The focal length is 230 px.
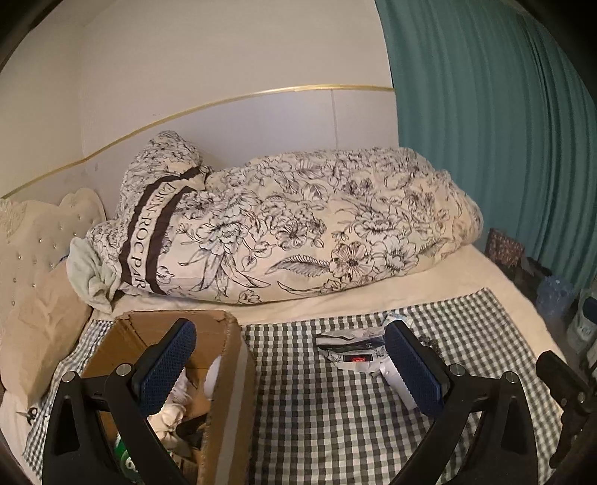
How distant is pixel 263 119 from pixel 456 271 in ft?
3.429

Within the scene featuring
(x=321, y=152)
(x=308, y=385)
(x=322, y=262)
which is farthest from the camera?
(x=321, y=152)

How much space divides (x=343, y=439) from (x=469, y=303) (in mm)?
388

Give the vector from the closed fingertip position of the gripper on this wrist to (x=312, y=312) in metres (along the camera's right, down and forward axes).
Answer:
(0.050, 0.085, 0.352)

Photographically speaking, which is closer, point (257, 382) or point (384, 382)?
point (384, 382)

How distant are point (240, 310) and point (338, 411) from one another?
1.032ft

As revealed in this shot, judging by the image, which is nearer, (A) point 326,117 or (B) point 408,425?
(B) point 408,425

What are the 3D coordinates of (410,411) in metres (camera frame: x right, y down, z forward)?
(0.182, 0.235, 0.253)

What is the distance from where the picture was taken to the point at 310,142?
104.0 centimetres

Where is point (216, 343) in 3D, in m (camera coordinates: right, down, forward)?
(-0.112, 0.135, 0.325)

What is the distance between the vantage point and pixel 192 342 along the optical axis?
0.336ft

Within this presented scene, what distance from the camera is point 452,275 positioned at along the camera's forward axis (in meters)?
0.485

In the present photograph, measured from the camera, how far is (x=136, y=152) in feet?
3.526

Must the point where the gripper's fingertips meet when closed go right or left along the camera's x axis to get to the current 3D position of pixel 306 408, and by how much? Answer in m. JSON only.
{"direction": "right", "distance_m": 0.026}

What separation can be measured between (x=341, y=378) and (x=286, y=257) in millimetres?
265

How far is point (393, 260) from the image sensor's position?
495mm

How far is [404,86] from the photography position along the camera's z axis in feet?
2.803

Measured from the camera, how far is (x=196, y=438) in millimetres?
233

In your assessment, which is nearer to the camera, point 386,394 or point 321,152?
point 386,394

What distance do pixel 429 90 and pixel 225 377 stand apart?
1.476 meters

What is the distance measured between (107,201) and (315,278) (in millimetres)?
1627

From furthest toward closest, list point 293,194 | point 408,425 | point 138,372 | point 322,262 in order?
1. point 293,194
2. point 322,262
3. point 408,425
4. point 138,372

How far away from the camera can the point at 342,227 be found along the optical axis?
1.700 feet

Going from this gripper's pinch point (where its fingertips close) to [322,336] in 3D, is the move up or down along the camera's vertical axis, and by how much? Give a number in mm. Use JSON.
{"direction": "down", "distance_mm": 92}

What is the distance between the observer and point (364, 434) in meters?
0.240

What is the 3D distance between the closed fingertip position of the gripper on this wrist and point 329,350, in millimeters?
247

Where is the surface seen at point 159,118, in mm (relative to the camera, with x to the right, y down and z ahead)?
(-743, -786, 982)
